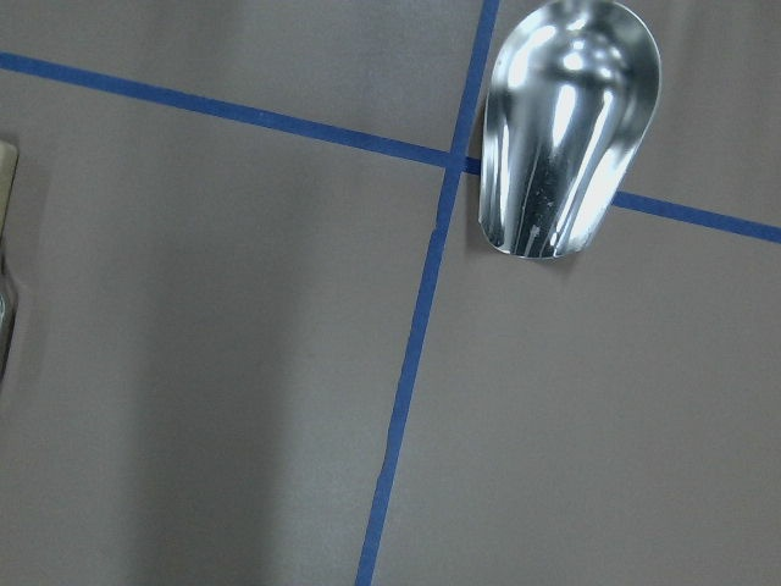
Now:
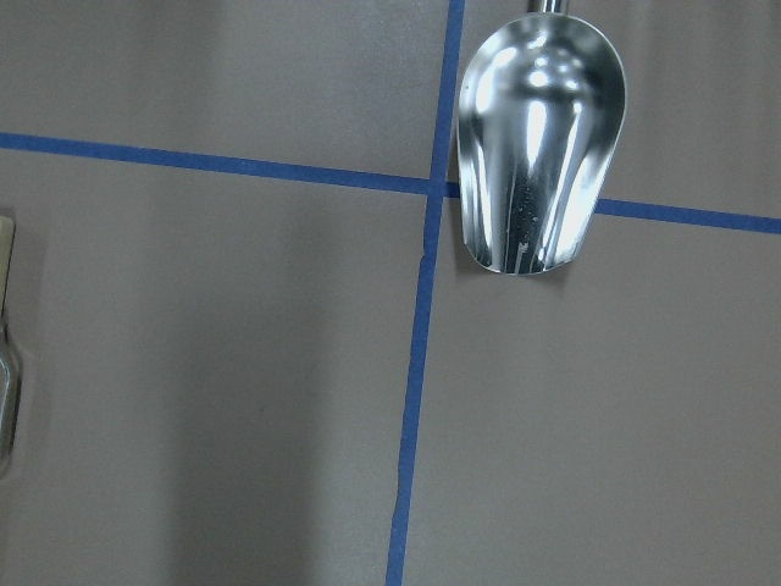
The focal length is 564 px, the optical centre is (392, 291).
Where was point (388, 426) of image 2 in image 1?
[382, 394]
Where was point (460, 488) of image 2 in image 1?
[446, 460]
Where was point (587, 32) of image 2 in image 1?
[629, 20]
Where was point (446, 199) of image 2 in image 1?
[463, 174]
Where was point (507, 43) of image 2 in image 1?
[546, 21]
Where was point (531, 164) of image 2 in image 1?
[554, 148]
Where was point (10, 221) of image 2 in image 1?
[13, 149]
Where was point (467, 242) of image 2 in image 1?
[482, 219]
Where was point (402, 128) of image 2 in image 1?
[427, 96]
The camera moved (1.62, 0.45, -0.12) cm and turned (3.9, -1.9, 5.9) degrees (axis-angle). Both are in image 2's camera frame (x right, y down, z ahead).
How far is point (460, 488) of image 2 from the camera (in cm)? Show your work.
Match in image 1: (446, 460)
Lens distortion: small
With the camera's turn undone = (446, 460) rotated by (-3.9, 1.9, -5.9) degrees = (486, 496)
Shift in x = 486 - 460 = 26 px
Pixels from centre = 486 - 392 = 94 px
Depth = (focal length × move right - pixels from centre × move ahead) / shift = (564 × 1.62 - 94 × (-0.12)) / 26 = (913.68 - (-11.28)) / 26 = 924.96 / 26 = 35.6 cm
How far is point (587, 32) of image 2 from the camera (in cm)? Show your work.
Match in image 1: (629, 20)
Lens distortion: small
With the camera's turn undone = (629, 20) rotated by (-3.9, 1.9, -5.9) degrees = (617, 39)
Shift in x = 617 - 587 = 30 px
Pixels from centre = 617 - 392 = 225 px
Depth = (focal length × move right - pixels from centre × move ahead) / shift = (564 × 1.62 - 225 × (-0.12)) / 30 = (913.68 - (-27)) / 30 = 940.68 / 30 = 31.4 cm
